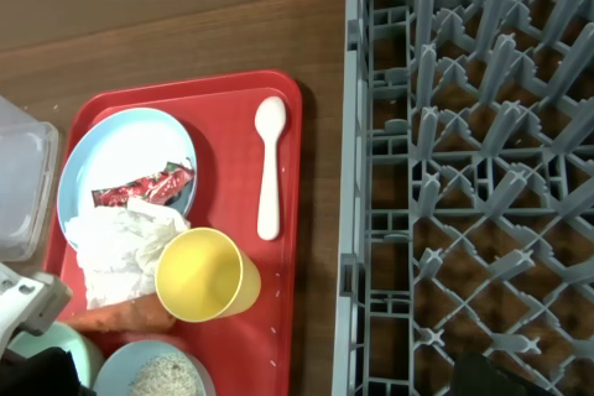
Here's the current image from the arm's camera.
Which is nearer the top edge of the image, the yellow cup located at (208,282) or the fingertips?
the yellow cup located at (208,282)
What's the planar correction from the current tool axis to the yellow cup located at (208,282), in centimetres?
left: 5.2, then down: 14.3
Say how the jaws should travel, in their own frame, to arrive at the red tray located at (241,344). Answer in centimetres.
left: 1.9, then down: 19.2, then forward: 22.5
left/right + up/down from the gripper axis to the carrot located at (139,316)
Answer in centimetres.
left: 11.7, then down: 16.9
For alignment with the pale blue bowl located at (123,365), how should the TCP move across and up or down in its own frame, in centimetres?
left: 13.3, then down: 21.3
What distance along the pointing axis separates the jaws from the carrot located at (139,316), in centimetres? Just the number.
23.6
